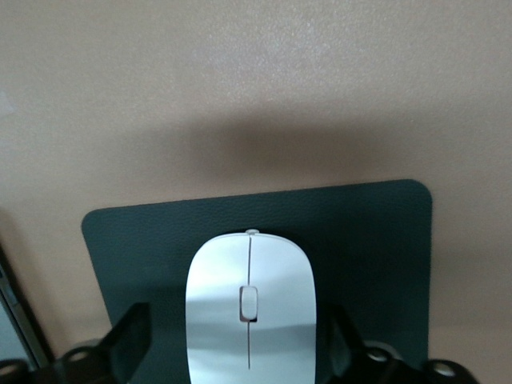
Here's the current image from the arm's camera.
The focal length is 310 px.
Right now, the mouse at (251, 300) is 3.3 centimeters from the gripper tips.
